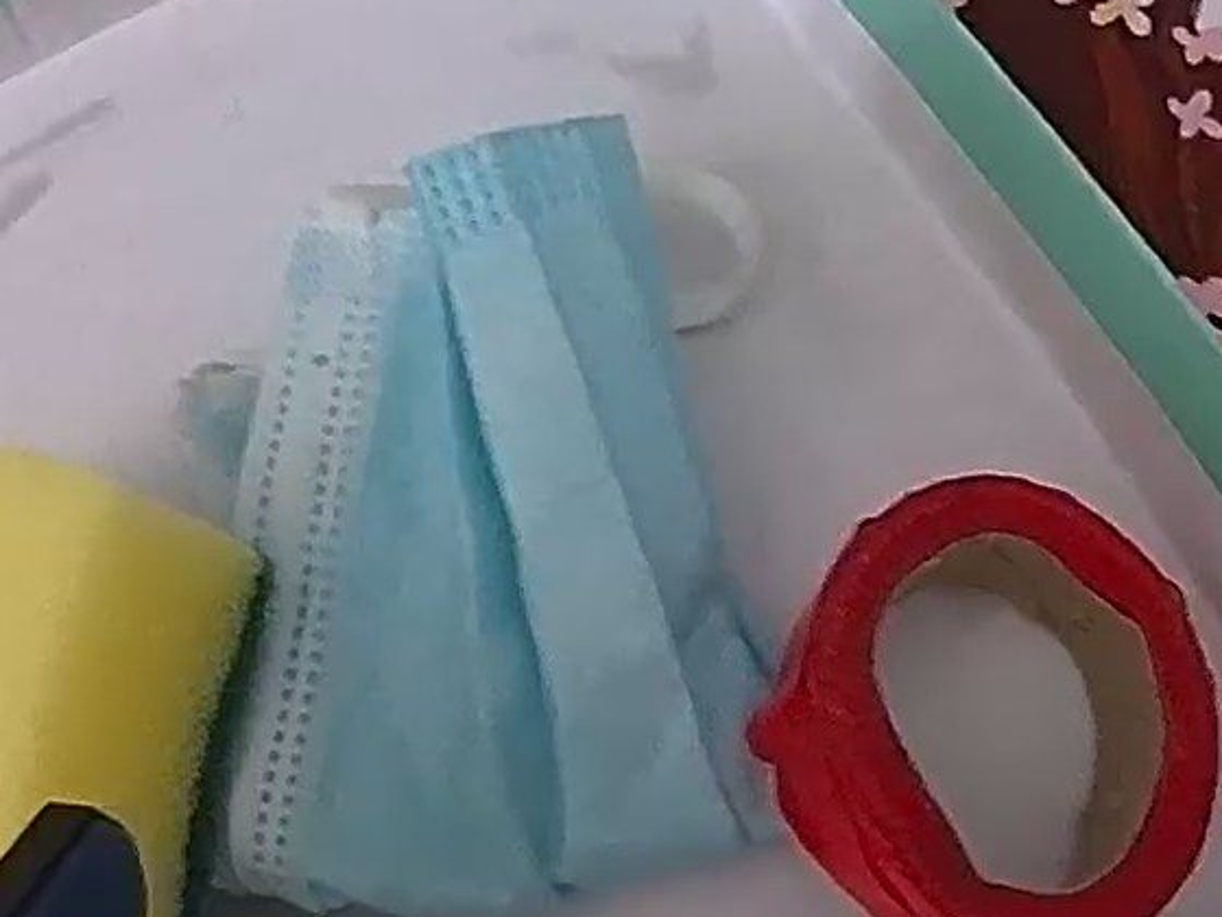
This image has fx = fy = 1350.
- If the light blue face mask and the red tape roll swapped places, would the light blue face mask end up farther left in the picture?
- No.
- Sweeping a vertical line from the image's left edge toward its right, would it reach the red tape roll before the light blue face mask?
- No.
